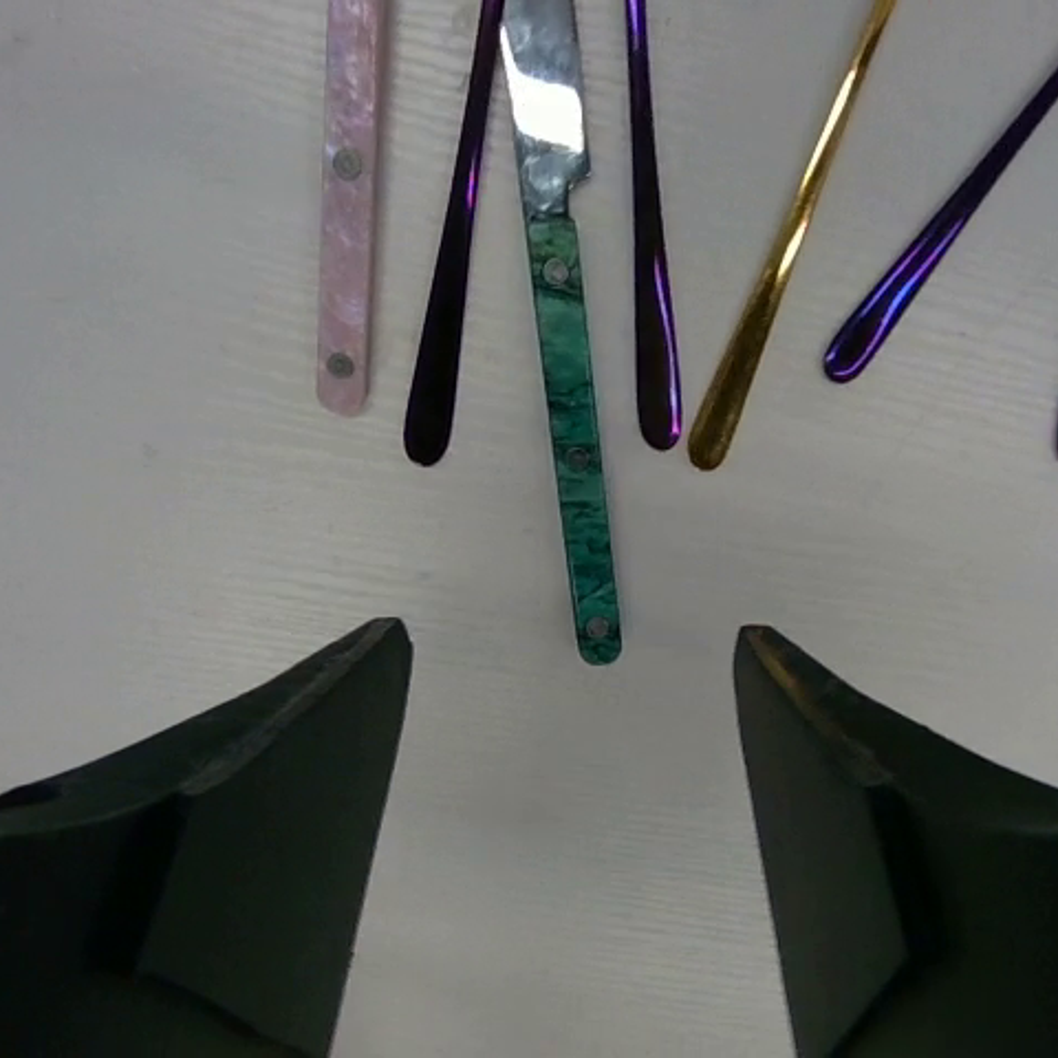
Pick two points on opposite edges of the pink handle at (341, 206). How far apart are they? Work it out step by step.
True span ≈ 1.2 cm
Edge pixels: (320, 206), (375, 208)
Span in pixels = √((375 - 320)² + (208 - 206)²) = 55 px
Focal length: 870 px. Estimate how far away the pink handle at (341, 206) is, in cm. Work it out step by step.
Distance from the camera = focal length × true span / span in pixels = 870 × 1.2 / 55 = 19.0 cm
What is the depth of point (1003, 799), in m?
0.073
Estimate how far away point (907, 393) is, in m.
0.226
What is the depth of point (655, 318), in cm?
21.6
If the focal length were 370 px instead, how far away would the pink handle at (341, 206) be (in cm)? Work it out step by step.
Distance from the camera = focal length × true span / span in pixels = 370 × 1.2 / 55 = 8.1 cm
